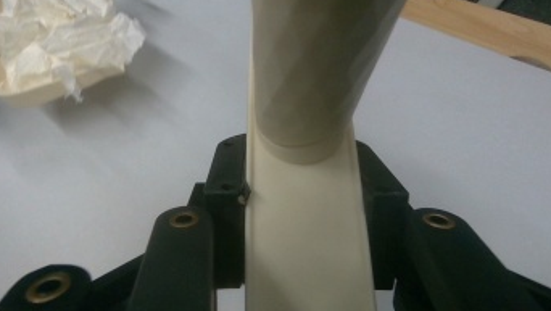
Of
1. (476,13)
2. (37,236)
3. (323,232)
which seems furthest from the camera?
(476,13)

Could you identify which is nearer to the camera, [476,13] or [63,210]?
[63,210]

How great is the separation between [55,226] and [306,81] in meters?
0.261

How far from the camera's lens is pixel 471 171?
26.2 cm

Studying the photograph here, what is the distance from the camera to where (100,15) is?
293mm

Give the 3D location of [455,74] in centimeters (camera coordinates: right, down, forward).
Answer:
(15.9, -7.2, 31.7)

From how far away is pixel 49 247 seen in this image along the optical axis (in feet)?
0.795

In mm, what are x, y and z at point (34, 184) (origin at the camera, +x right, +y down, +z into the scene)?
(-196, 24, 273)

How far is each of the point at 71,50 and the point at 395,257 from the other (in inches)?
11.35

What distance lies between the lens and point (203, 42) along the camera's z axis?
1.186 feet

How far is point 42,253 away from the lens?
0.787ft

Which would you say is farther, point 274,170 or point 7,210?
point 7,210

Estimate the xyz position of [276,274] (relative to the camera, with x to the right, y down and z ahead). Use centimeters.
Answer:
(0.0, 2.5, 7.4)

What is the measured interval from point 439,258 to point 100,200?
257 mm

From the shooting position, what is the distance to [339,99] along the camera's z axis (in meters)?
0.069

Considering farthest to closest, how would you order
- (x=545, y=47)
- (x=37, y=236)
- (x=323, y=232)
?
(x=545, y=47) > (x=37, y=236) > (x=323, y=232)

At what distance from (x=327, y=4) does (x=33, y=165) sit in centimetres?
31.9

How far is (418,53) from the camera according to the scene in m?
0.334

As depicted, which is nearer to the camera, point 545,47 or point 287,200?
point 287,200

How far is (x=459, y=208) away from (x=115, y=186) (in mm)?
253

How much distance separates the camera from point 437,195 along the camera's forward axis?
25.3 cm

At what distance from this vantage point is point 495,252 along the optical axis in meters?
0.229

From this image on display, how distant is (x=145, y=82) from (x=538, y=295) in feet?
1.088
